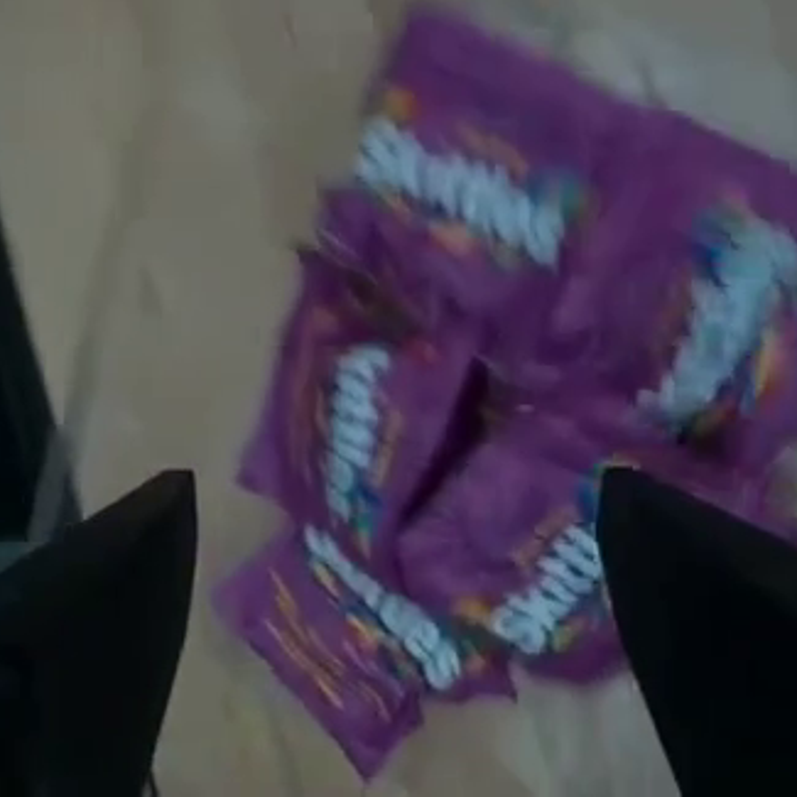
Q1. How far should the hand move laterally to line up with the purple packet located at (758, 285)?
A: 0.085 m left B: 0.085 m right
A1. B

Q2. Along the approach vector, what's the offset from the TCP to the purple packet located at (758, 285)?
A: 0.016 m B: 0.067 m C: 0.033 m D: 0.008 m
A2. B

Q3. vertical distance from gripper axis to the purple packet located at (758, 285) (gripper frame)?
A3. 0.012 m up.

